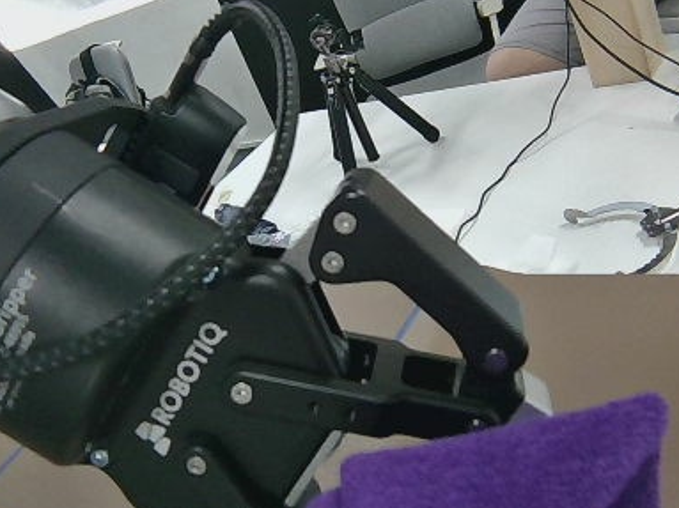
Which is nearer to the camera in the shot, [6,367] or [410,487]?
[410,487]

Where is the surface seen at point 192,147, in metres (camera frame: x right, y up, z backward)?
(-0.048, 0.034, -0.265)

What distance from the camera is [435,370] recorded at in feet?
0.731

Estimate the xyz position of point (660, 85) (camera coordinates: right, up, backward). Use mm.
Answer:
(443, 233, -1128)

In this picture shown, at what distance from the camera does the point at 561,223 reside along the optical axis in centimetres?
104.4

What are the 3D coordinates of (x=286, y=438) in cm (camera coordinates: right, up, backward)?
(-1.3, -4.7, -20.8)

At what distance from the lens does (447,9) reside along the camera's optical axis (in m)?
2.494

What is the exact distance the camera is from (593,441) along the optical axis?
5.58 inches

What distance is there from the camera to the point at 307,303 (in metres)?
0.203

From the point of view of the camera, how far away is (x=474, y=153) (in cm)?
130.4

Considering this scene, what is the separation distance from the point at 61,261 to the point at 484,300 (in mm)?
106

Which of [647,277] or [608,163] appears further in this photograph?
[608,163]

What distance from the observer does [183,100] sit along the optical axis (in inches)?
10.34

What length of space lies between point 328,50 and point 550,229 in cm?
48.3

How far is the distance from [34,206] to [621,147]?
1.053 metres

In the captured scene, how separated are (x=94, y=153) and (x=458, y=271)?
10.1 cm

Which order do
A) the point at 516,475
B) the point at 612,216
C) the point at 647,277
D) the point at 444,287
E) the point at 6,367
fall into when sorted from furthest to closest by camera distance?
the point at 612,216, the point at 647,277, the point at 444,287, the point at 6,367, the point at 516,475

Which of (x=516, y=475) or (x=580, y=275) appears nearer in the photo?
(x=516, y=475)

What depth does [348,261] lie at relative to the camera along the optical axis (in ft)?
0.701

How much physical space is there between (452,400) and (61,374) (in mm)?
98

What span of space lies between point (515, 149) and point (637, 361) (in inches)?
25.73

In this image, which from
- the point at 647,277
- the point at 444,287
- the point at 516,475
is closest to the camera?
the point at 516,475

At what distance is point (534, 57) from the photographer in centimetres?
148.1
